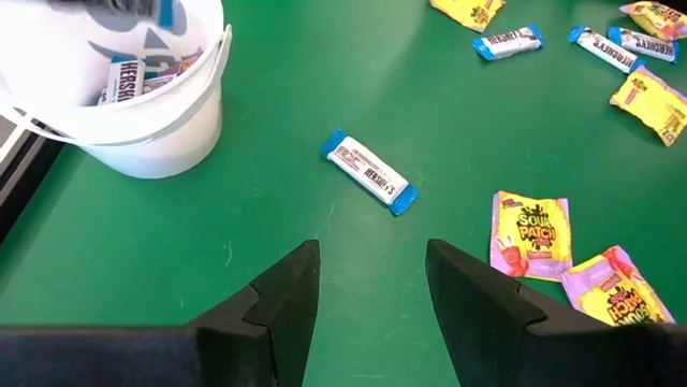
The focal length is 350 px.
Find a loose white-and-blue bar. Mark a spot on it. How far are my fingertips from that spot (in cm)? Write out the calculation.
Where the fingertips would meet: pixel (378, 257), depth ≈ 11.0 cm
Loose white-and-blue bar: pixel (370, 173), depth ≈ 31.3 cm
Forward = object depth - fingertip depth = 31.3 - 11.0 = 20.3 cm
Right of the fingertips ≈ 1.2 cm
Down from the fingertips ≈ -3.9 cm
Total distance = sqrt(forward^2 + right^2 + down^2) = sqrt(20.3^2 + 1.2^2 + (-3.9)^2) = 20.7 cm
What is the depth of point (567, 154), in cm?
36.2
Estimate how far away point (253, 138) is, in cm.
32.0
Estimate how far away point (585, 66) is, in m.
0.418
